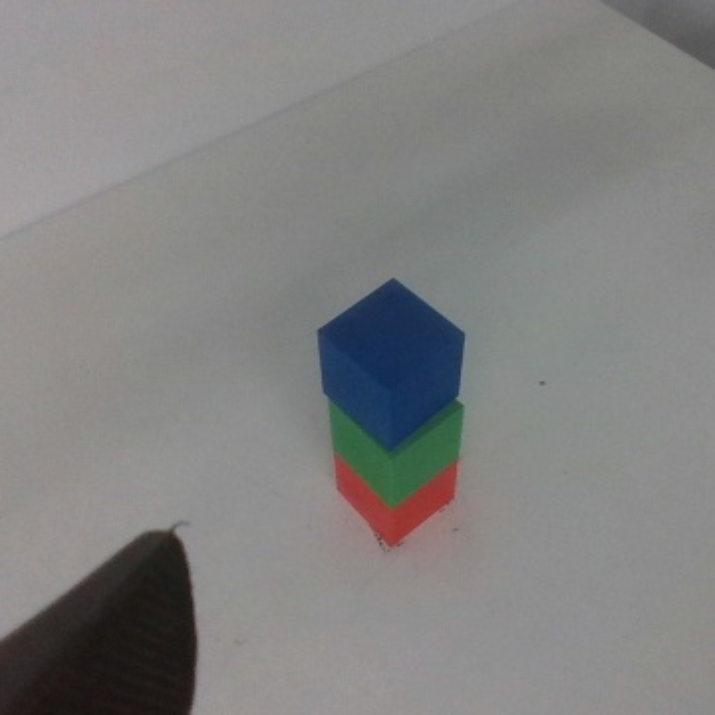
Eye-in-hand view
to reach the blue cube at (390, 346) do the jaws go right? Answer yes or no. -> No
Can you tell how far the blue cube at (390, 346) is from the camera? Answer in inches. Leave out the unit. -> 16.1
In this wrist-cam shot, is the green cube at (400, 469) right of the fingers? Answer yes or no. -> No
